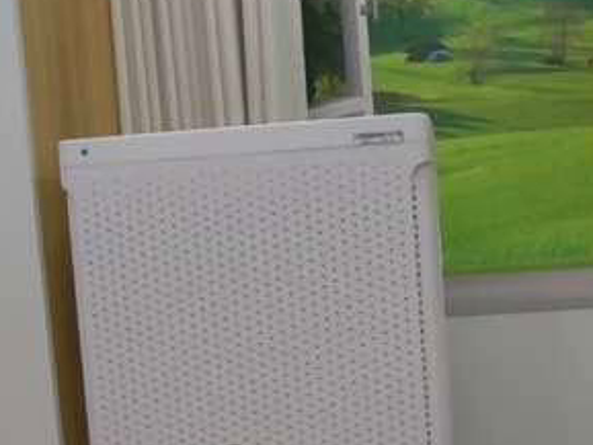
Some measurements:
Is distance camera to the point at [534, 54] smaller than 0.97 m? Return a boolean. False
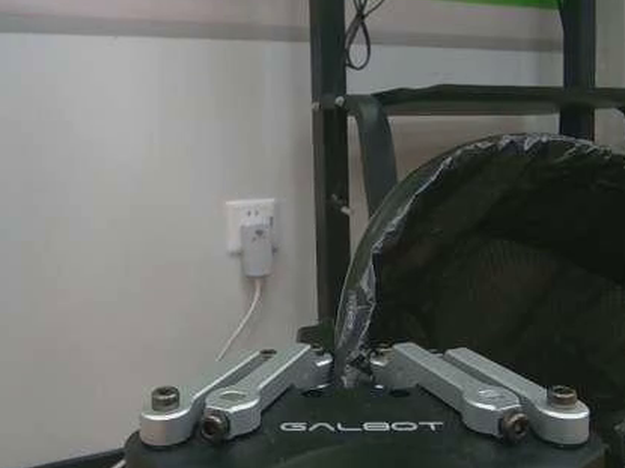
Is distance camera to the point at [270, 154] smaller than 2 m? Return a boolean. True
